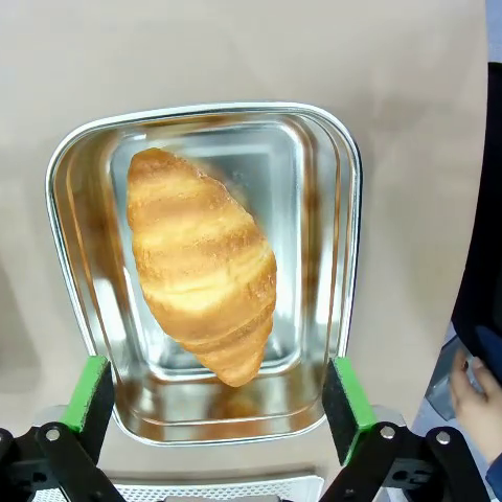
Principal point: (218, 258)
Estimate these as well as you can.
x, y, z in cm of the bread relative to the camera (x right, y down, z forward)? [-0.7, 0.9, 16.9]
